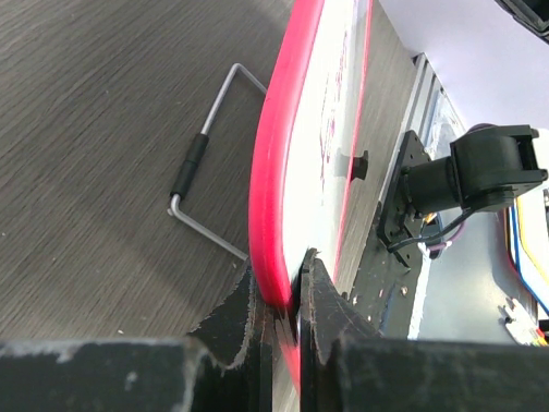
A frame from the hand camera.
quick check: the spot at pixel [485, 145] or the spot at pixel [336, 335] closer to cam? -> The spot at pixel [336, 335].
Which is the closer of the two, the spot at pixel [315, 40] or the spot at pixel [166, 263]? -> The spot at pixel [315, 40].
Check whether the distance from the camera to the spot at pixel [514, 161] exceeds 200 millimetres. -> Yes.
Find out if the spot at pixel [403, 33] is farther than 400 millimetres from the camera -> Yes.
